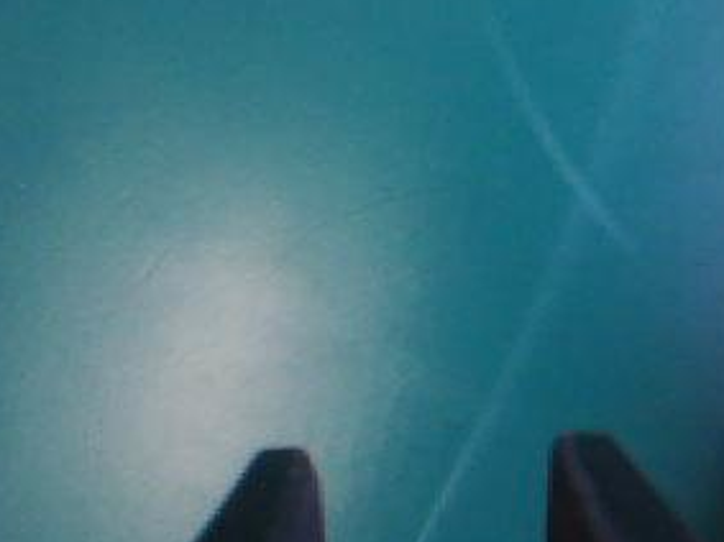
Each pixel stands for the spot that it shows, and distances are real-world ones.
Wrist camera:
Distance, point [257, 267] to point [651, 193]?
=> 0.096 m
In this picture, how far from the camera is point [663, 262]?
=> 0.284 m
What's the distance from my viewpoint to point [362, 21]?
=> 0.304 m
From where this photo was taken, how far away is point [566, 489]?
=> 0.105 m
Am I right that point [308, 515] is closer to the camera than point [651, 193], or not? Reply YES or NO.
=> YES
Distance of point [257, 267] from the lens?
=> 0.311 m
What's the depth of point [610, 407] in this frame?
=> 0.287 m
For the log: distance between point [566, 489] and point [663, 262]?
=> 0.187 m
